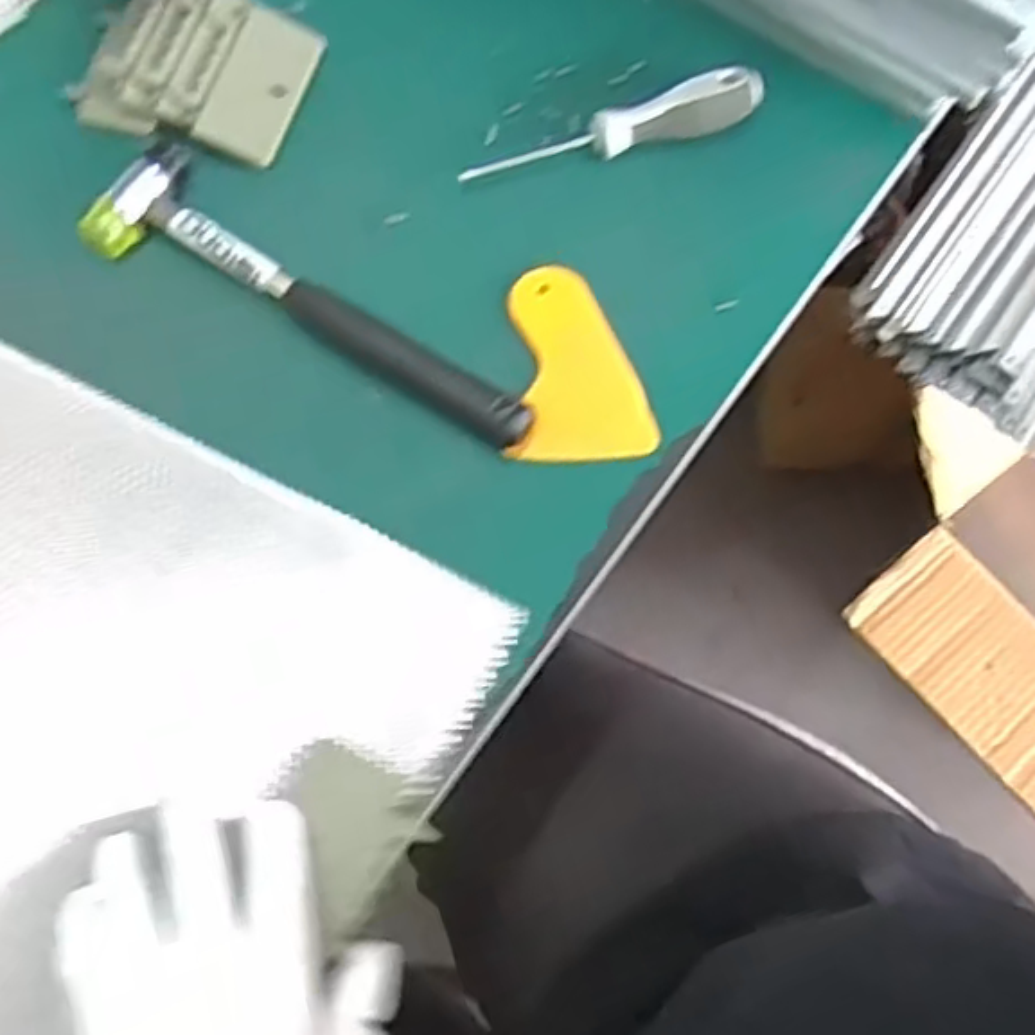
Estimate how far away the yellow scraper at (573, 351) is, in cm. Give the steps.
Opposite edges: (564, 266), (564, 463)
Physical span across the view ~ 9.4 cm
Span in the image = 463 - 266 = 197 px
Focal length ~ 1040 px
Depth = focal length * physical span / span in the image = 1040 * 9.4 / 197 = 49.6 cm
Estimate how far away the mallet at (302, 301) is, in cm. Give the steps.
Opposite edges: (89, 205), (532, 423)
Physical span across the view ~ 23.4 cm
Span in the image = sqrt((532 - 89)**2 + (423 - 205)**2) = 494 px
Depth = focal length * physical span / span in the image = 1040 * 23.4 / 494 = 49.3 cm
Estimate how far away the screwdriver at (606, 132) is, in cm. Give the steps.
Opposite edges: (457, 182), (763, 82)
Physical span across the view ~ 16.3 cm
Span in the image = sqrt((763 - 457)**2 + (182 - 82)**2) = 322 px
Depth = focal length * physical span / span in the image = 1040 * 16.3 / 322 = 52.6 cm
